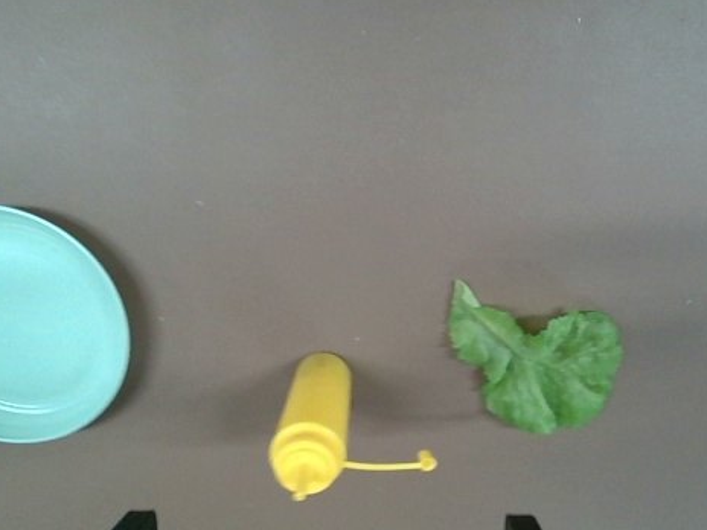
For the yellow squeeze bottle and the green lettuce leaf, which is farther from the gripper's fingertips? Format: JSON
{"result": "green lettuce leaf"}
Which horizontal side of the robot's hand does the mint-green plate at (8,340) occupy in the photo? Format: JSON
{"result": "left"}
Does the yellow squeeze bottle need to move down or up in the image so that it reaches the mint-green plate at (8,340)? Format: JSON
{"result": "up"}
